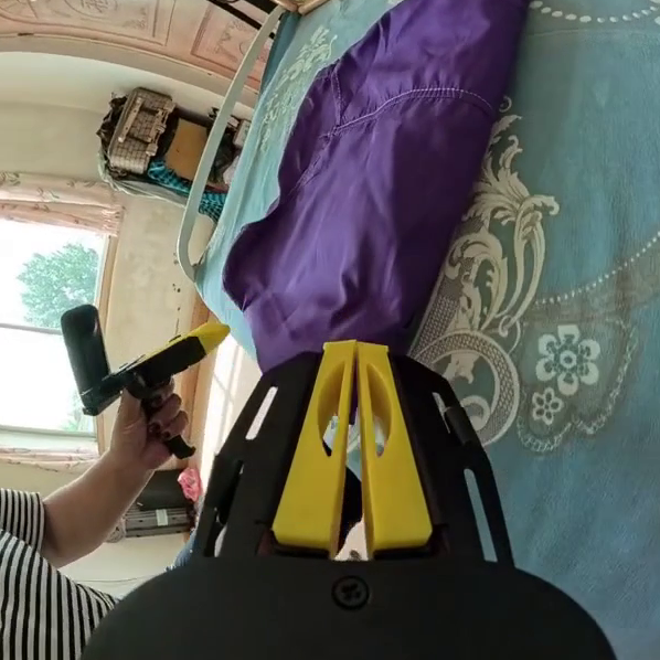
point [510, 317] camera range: 0.18 meters
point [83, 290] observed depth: 2.41 meters
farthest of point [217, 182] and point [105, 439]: Point [105, 439]
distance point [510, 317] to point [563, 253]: 0.06 meters
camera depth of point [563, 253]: 0.16 meters
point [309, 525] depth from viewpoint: 0.06 meters
